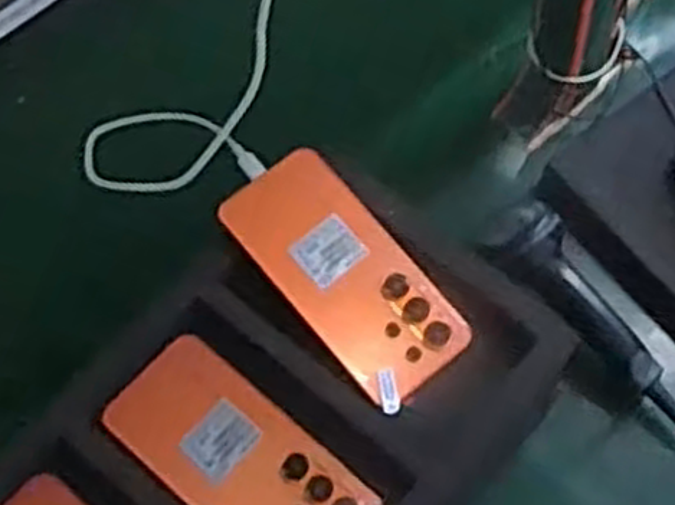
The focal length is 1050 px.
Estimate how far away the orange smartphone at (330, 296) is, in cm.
66.5
